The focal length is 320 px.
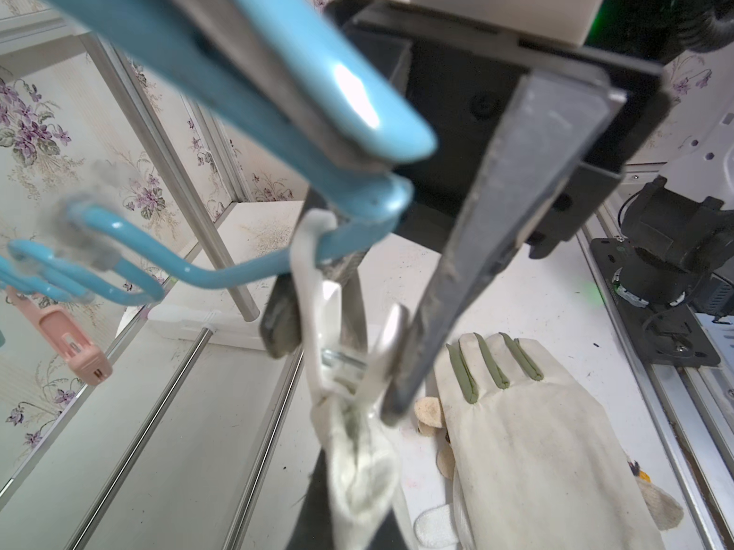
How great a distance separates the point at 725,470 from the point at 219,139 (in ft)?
3.039

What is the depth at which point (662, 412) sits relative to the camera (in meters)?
0.347

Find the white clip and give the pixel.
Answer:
[342, 362]

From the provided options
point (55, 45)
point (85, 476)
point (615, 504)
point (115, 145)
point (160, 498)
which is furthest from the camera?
point (115, 145)

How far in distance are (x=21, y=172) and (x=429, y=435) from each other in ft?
2.044

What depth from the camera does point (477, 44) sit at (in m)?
0.082

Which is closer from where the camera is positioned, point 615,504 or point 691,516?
point 615,504

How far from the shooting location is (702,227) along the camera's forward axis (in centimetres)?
34.9

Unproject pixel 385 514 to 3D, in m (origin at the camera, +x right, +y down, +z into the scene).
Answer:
(0.004, 0.046, 0.066)

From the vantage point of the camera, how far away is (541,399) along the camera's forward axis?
0.324m

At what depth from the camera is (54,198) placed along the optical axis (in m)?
0.447

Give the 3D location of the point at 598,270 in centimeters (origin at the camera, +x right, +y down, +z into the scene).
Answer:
(33.5, -0.6, 48.4)

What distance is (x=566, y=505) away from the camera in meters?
0.272

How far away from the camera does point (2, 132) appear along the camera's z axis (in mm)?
385

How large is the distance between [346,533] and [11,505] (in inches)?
21.63

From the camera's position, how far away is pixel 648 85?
8.2cm

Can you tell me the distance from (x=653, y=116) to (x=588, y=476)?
29.4 cm

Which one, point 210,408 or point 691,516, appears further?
point 210,408
